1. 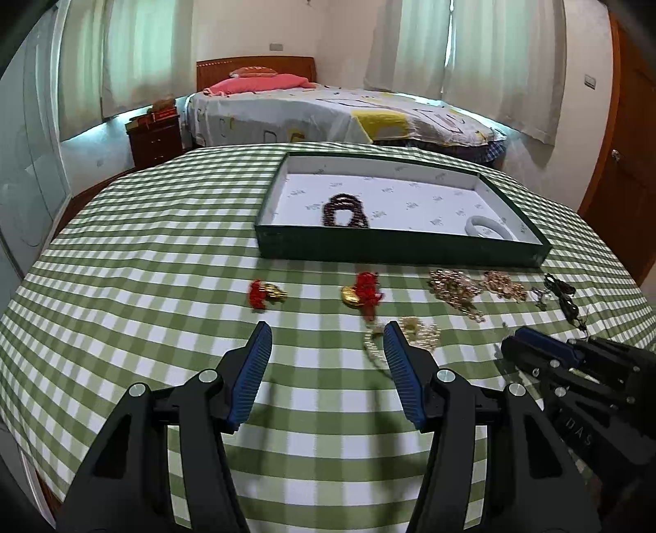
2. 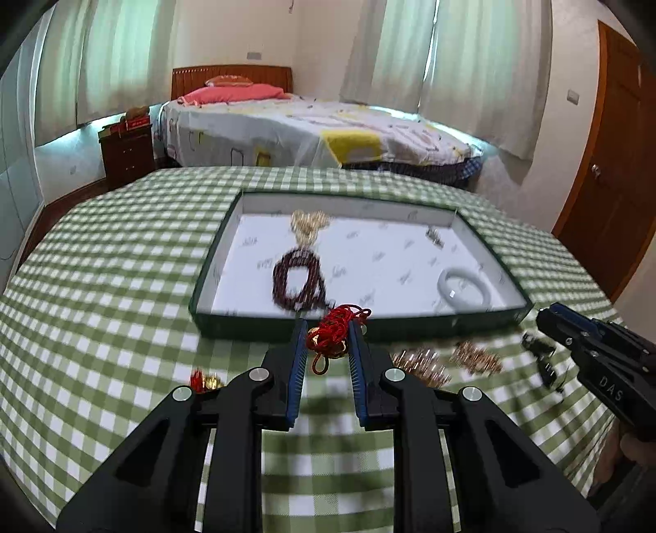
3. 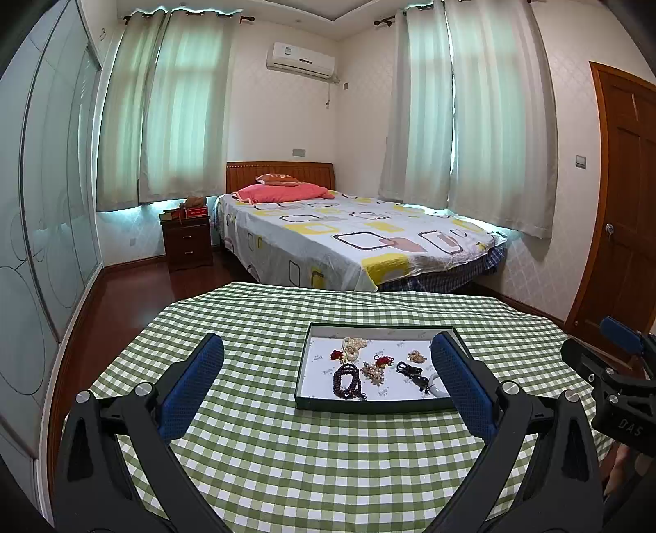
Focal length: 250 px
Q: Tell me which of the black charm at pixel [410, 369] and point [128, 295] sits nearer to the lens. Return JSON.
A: {"estimate": "black charm at pixel [410, 369]"}
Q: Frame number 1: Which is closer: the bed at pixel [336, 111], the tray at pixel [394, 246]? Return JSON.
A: {"estimate": "tray"}
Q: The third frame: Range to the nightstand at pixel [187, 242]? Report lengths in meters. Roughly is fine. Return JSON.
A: {"estimate_m": 1.99}
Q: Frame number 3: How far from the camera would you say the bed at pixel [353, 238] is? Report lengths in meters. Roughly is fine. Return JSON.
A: {"estimate_m": 1.06}
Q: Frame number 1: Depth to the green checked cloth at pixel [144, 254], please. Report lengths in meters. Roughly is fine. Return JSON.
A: {"estimate_m": 0.22}
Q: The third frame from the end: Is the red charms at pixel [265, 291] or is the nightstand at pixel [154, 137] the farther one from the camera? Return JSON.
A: {"estimate": "nightstand"}
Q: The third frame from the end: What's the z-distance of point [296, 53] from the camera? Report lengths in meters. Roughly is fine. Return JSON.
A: {"estimate_m": 2.06}
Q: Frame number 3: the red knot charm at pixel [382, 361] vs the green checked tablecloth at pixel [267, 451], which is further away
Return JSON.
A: {"estimate": "red knot charm"}
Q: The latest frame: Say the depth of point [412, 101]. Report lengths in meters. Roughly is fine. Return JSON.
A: {"estimate_m": 1.82}
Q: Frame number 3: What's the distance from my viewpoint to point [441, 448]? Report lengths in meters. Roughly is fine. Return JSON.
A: {"estimate_m": 0.27}
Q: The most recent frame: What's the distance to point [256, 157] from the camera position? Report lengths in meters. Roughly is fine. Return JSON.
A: {"estimate_m": 2.51}
